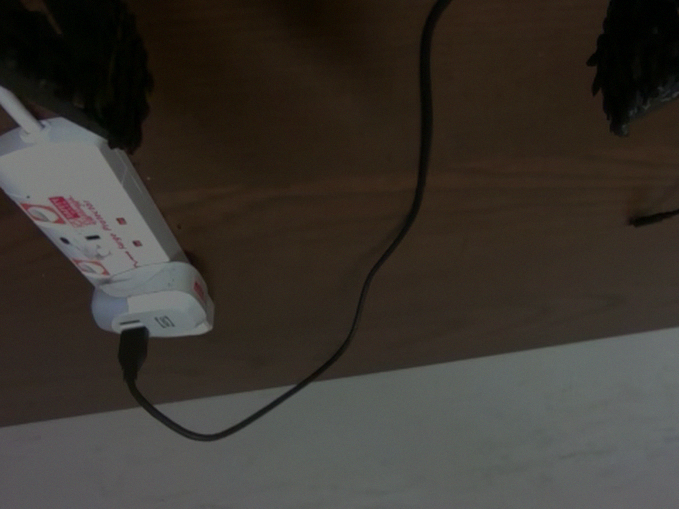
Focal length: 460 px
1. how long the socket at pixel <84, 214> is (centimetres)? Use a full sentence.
Judging from the image, the socket at pixel <84, 214> is about 10.5 cm long.
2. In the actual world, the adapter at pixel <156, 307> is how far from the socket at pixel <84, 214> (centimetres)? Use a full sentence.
The real-world distance between the adapter at pixel <156, 307> and the socket at pixel <84, 214> is approximately 7.3 cm.
